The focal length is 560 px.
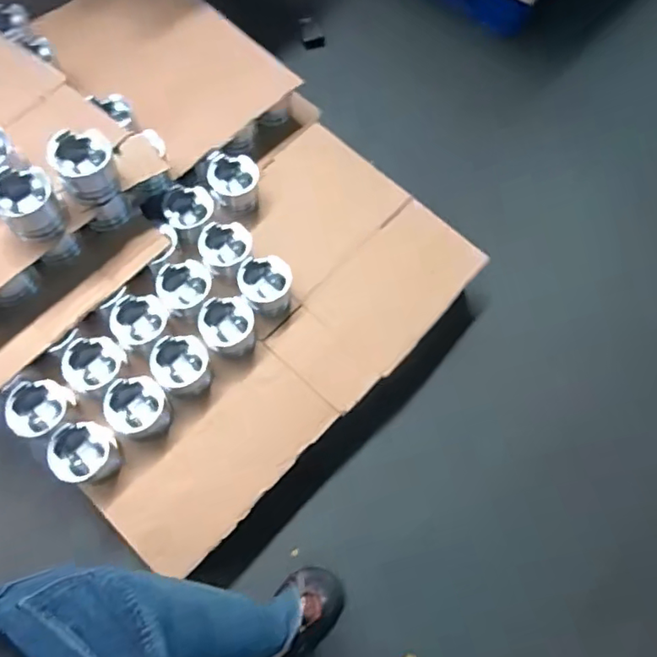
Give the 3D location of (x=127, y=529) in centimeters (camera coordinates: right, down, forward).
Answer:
(-39.7, 39.7, 110.2)

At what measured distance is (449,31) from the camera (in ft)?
6.061

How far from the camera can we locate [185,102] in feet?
4.555

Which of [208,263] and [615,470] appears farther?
[615,470]

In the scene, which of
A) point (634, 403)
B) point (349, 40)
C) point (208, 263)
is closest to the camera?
point (208, 263)

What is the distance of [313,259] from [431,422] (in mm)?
1113

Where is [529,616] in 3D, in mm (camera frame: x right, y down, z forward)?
(653, 932, 1803)

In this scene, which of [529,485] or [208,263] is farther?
[529,485]

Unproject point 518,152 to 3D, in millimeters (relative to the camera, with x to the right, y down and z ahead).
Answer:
(692, -640, 2020)

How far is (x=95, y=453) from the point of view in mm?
1116

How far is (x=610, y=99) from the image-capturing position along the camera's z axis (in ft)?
6.635

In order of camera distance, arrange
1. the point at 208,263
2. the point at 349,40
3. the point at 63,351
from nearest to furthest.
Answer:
1. the point at 63,351
2. the point at 208,263
3. the point at 349,40

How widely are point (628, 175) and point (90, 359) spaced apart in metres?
1.948

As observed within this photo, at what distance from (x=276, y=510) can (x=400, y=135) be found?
4.571 ft

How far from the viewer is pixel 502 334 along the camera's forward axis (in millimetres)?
2229

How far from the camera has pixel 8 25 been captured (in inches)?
53.19

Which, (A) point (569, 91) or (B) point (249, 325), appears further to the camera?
(A) point (569, 91)

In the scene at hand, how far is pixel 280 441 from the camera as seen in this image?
118.7cm

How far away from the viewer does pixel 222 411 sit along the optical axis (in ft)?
3.964

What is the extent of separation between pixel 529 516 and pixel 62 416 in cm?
163.2

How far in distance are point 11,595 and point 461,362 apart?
200.2 centimetres

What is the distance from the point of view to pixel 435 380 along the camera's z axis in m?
2.273

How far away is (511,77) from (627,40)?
1.498 feet
